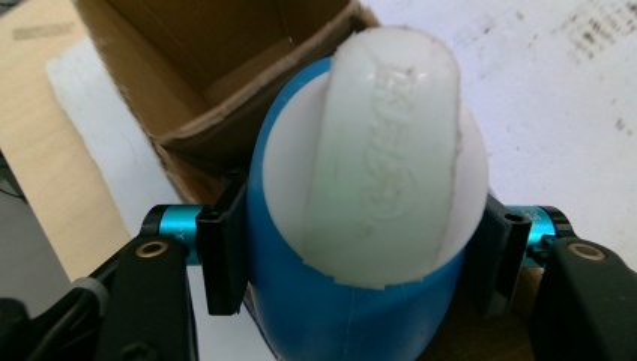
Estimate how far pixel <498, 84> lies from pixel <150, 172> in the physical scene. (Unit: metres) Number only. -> 0.313
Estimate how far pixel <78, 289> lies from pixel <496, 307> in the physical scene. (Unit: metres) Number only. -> 0.098
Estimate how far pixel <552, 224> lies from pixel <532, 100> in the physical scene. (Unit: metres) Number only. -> 0.244
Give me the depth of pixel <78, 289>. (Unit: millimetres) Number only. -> 67
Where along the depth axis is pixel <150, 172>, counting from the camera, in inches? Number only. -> 11.3
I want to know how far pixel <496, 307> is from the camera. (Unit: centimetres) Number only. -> 8.4
